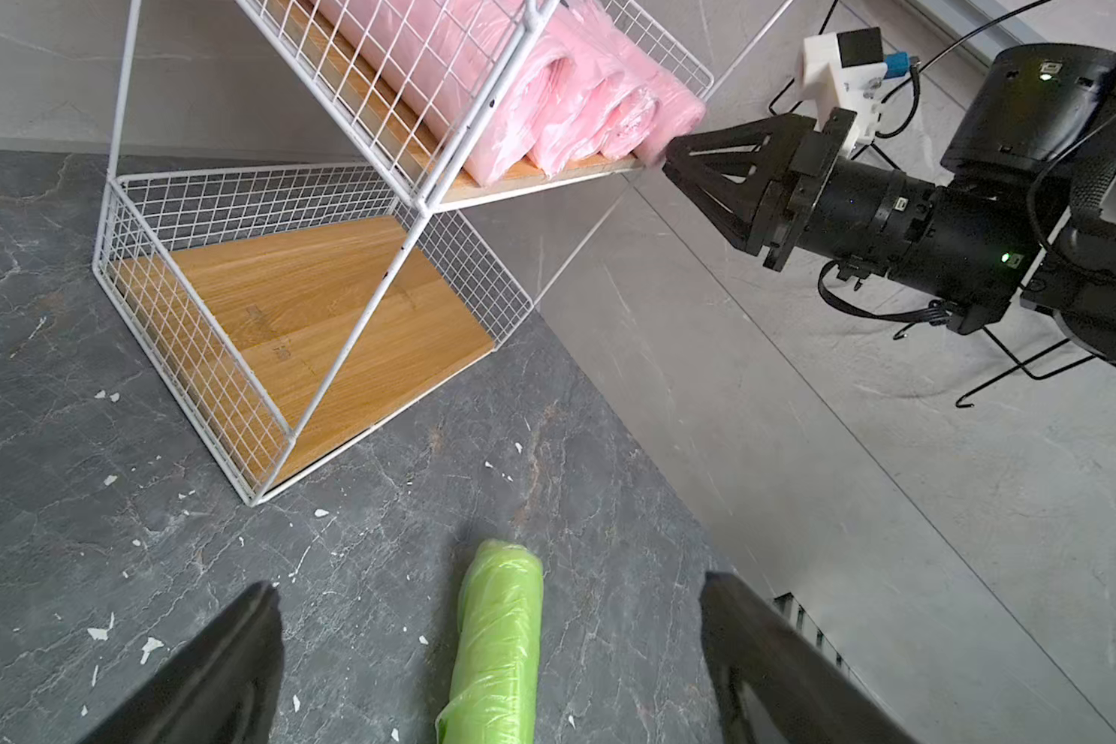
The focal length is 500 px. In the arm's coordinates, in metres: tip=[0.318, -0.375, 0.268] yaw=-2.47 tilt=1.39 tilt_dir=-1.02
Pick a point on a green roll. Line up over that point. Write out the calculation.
Green roll: pixel (489, 717)
Spot straight below the gripper: below the picture
Error right in the picture: about 0.127 m
Error up in the picture: about 0.049 m
Picture right, in the arm's axes = (cos(yaw), sin(yaw)) = (cos(-2.47), sin(-2.47)) = (-0.783, -0.622)
Picture up, in the arm's axes = (-sin(yaw), cos(yaw)) = (0.622, -0.783)
Move = error right * picture right + error up * picture up = 0.127 * (-0.783, -0.622) + 0.049 * (0.622, -0.783) = (-0.069, -0.117) m
Goal = tip + move = (0.318, -0.375) + (-0.069, -0.117) = (0.249, -0.492) m
Length of the move = sqrt((-0.069)^2 + (-0.117)^2) = 0.136 m
Lined up before the move (within 0.02 m)? 0.136 >= 0.02, so no
